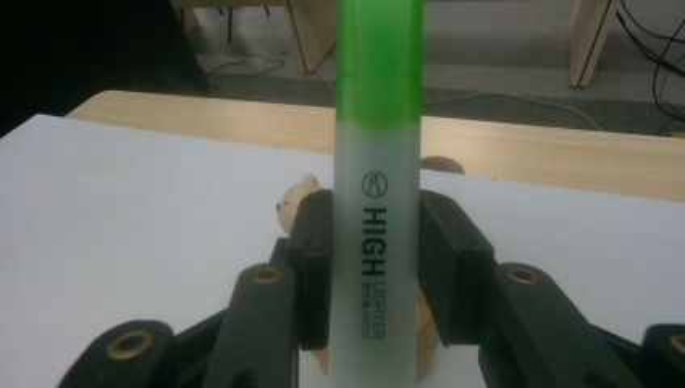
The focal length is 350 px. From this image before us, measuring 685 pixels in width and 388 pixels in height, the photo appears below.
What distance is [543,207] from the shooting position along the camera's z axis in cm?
25.4

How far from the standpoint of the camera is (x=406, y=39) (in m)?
0.083

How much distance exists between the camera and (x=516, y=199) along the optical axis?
0.862 feet

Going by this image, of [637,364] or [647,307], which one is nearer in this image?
[637,364]

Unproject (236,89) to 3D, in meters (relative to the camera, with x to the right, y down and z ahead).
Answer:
(-0.529, -0.522, 1.762)

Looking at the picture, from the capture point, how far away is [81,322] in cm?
25.6

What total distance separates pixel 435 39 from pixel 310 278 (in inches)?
78.07

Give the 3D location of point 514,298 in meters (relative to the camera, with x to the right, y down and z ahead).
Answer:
(0.030, 0.018, 0.062)

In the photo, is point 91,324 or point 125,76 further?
point 125,76

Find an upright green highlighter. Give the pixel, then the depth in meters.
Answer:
(375, 162), 0.085 meters

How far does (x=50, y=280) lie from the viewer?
0.287 m

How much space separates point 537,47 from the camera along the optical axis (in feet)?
5.337

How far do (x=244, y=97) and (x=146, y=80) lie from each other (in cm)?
54.1

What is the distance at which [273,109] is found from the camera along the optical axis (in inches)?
17.14

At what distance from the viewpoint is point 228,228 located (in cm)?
29.2

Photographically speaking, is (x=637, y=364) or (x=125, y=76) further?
(x=125, y=76)

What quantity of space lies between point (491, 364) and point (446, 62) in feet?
5.854

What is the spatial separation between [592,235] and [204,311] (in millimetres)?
269
